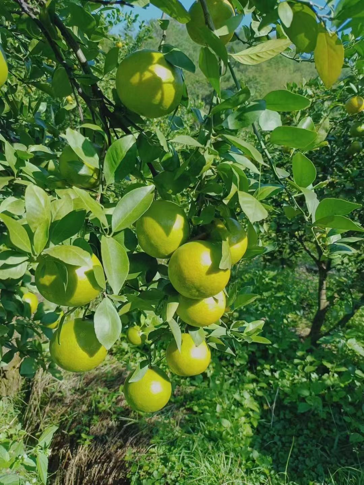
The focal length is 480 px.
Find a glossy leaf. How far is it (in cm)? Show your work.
Position in the image: (107, 323)
Opposite edges: (105, 297), (108, 349)
Span in the image = √((108 − 105)² + (349 − 297)²) = 52 px
True span ≈ 5.8 cm
Depth = focal length × true span ÷ span in the image = 480 × 5.8 ÷ 52 = 53.5 cm
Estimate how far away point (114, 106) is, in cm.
65.1
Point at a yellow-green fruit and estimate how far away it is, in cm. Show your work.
Position in the image: (149, 84)
Opposite edges: (124, 58), (174, 109)
Span in the image = √((174 − 124)² + (109 − 58)²) = 71 px
True span ≈ 8.2 cm
Depth = focal length × true span ÷ span in the image = 480 × 8.2 ÷ 71 = 55.4 cm
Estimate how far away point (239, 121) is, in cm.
51.6
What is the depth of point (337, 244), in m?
0.722
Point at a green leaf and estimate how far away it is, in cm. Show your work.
Position in the image: (38, 216)
Opposite edges: (35, 185), (41, 251)
Span in the image = √((41 − 35)² + (251 − 185)²) = 66 px
True span ≈ 7.0 cm
Depth = focal length × true span ÷ span in the image = 480 × 7.0 ÷ 66 = 50.9 cm
